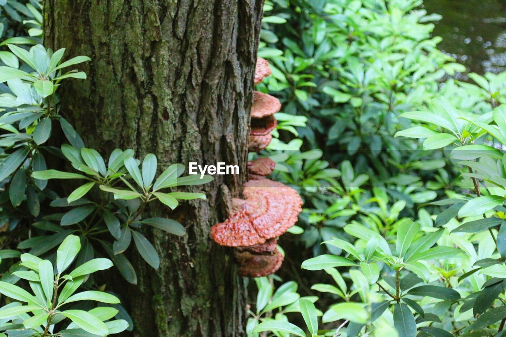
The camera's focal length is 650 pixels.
Please tell me how long the stacked shelf fungus at (259,197) is. Use millimetres.
about 430mm
What size is the fungus cap at (259,214) along its longest edge? Use millimetres.
about 183mm
how far away is the dark green leaf at (435,292) from the camera in this shot
Use millimetres.
about 1090mm
